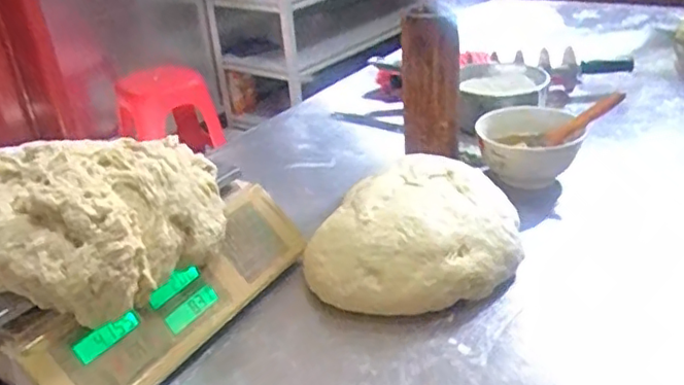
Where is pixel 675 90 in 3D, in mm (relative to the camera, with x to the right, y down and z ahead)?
(629, -193, 1210)

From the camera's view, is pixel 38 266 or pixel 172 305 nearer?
pixel 38 266

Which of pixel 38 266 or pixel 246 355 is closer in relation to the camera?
pixel 38 266

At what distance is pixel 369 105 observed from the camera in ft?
4.245

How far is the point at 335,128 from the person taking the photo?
3.893 feet

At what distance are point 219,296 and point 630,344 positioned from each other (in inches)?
16.69

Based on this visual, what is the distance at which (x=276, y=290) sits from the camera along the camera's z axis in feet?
2.421

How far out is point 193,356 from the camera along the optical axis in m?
0.646

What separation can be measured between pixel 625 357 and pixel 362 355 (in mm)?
255

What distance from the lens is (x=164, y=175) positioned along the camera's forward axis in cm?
66.3

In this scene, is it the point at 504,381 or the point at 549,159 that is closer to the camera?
the point at 504,381

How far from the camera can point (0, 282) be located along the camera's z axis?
558 millimetres

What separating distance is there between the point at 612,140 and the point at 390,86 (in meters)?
0.432

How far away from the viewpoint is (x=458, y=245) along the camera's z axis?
689 millimetres

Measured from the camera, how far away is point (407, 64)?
0.917m

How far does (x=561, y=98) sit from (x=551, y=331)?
68.6 centimetres

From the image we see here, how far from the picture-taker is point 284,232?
2.537 feet

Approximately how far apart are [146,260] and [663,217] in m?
0.655

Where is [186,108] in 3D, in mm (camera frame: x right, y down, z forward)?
(-669, -363, 2771)

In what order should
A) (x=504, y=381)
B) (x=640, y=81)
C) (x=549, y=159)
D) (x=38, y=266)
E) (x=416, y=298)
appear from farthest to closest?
(x=640, y=81) → (x=549, y=159) → (x=416, y=298) → (x=504, y=381) → (x=38, y=266)

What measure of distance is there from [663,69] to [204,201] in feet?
3.473

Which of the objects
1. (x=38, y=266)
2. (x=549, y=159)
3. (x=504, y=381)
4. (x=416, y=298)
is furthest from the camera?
(x=549, y=159)

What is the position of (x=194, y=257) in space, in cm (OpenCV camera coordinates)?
(-15.0, 6.6, 65.0)
